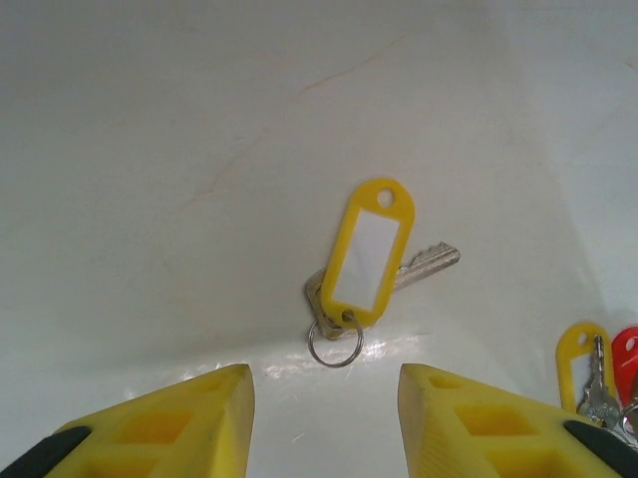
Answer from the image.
Which is at less depth: the yellow-tagged key seen at (364, 261) or the spot at pixel (225, 427)?
(A) the yellow-tagged key seen at (364, 261)
(B) the spot at pixel (225, 427)
Answer: B
Which of the spot at pixel (622, 411) and the spot at pixel (65, 371) is the camera farther from?
(A) the spot at pixel (622, 411)
(B) the spot at pixel (65, 371)
Answer: A
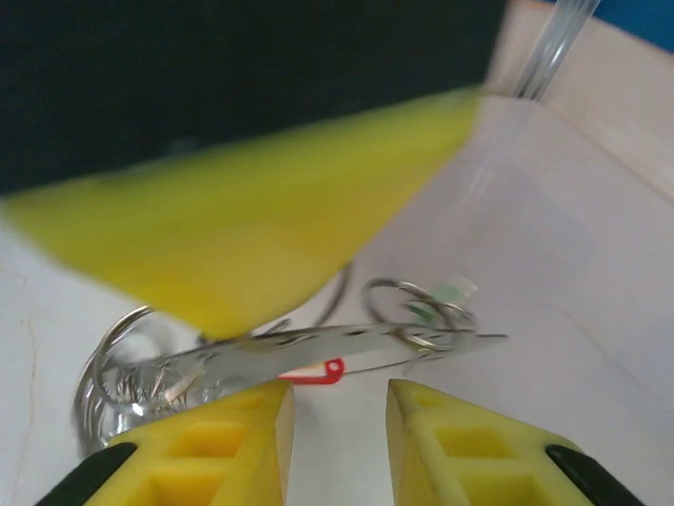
Which is at less depth: the spot at pixel (496, 187) or the spot at pixel (632, 166)?
(A) the spot at pixel (632, 166)
(B) the spot at pixel (496, 187)
Answer: B
Which of the spot at pixel (608, 415) and the spot at pixel (31, 374) is the camera farther from?
(A) the spot at pixel (31, 374)
(B) the spot at pixel (608, 415)
Answer: B
